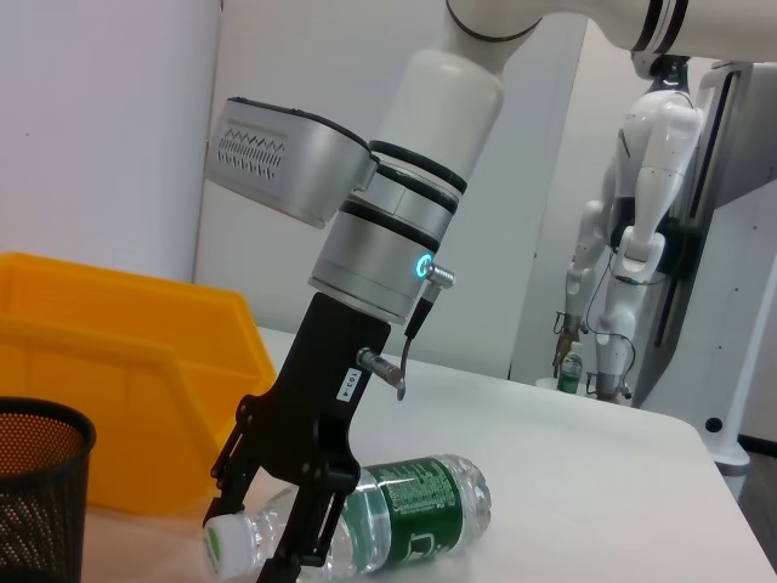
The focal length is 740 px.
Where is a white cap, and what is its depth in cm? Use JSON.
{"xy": [231, 552], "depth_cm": 39.0}
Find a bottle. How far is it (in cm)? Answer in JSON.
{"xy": [417, 509], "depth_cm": 43.8}
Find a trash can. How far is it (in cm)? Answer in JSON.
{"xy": [46, 437], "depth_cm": 37.1}
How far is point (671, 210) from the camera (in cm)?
197.3
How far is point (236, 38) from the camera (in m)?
0.863
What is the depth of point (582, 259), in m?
2.342
